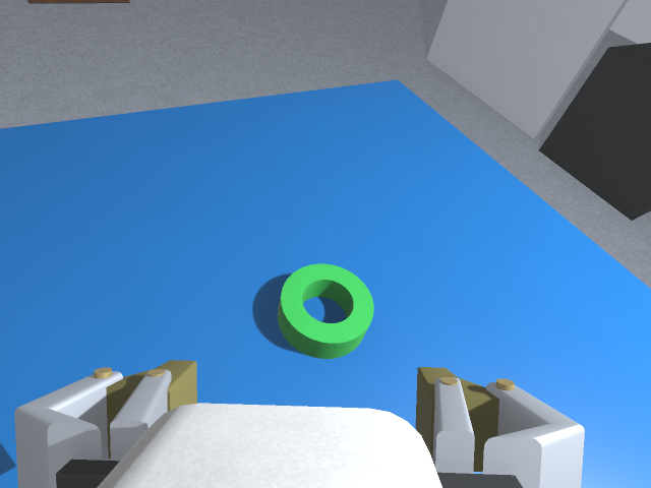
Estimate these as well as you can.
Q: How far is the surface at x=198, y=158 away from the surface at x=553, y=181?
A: About 76.8 in
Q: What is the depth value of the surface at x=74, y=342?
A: About 9.0 in
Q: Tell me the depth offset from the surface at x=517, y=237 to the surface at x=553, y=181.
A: About 61.1 in
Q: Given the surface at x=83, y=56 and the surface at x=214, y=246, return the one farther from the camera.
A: The surface at x=83, y=56
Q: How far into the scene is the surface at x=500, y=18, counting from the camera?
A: About 83.0 in
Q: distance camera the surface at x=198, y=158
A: About 13.8 in
